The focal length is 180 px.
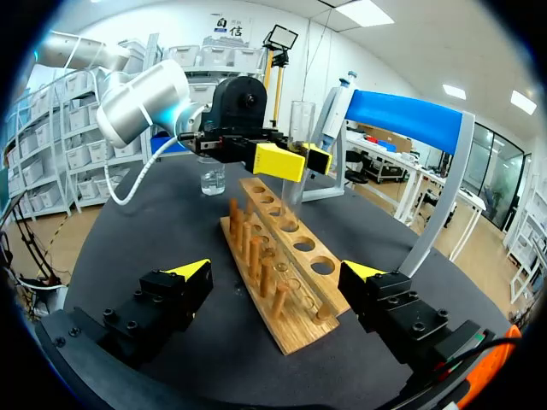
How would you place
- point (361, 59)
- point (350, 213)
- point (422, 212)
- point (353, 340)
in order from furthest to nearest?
point (361, 59) → point (422, 212) → point (350, 213) → point (353, 340)

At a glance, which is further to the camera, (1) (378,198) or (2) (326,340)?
(1) (378,198)

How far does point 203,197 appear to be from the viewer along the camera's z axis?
393 millimetres

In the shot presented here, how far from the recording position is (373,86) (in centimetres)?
276.5

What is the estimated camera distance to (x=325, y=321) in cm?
15.7

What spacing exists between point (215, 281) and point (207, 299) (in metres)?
0.030

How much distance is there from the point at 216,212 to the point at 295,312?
0.814ft

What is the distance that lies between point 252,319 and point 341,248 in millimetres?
187

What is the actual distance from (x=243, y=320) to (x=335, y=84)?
127.74 inches

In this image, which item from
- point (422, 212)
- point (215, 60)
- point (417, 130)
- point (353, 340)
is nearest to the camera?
point (353, 340)

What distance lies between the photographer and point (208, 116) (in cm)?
21.0

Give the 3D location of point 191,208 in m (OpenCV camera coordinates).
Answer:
(-0.180, 0.020, 0.346)

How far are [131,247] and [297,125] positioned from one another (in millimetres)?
308

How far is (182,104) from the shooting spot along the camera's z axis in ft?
0.807

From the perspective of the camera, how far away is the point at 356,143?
1837 mm

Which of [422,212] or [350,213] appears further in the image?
[422,212]

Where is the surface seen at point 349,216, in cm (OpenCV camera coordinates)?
(16.4, 3.9, 38.3)

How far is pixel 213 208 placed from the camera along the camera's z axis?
0.358 metres

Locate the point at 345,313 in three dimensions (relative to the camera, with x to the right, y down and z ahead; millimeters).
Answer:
(84, 141, 179)

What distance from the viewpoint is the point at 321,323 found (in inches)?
6.04

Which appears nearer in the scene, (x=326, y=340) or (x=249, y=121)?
(x=326, y=340)

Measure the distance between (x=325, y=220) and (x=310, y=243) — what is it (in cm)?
19.6

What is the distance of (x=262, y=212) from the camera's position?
212 mm
